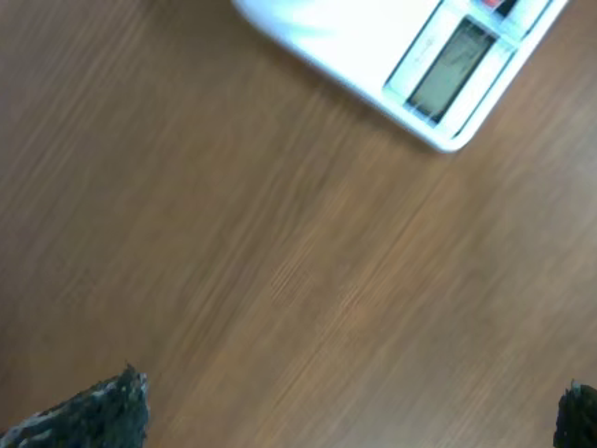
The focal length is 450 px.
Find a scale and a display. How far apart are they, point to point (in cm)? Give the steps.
Scale: at (427, 55), depth ~ 26.9 cm
Display: at (470, 43), depth ~ 26.8 cm
Gap in the image plane ~ 2.7 cm
Depth gap = 26.9 - 26.8 = 0.1 cm
Total distance = sqrt(gap in the image plane**2 + depth gap**2) = sqrt(2.7**2 + 0.1**2) = 2.7 cm
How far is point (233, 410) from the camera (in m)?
0.312
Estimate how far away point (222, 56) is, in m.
0.307
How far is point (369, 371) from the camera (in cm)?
30.0
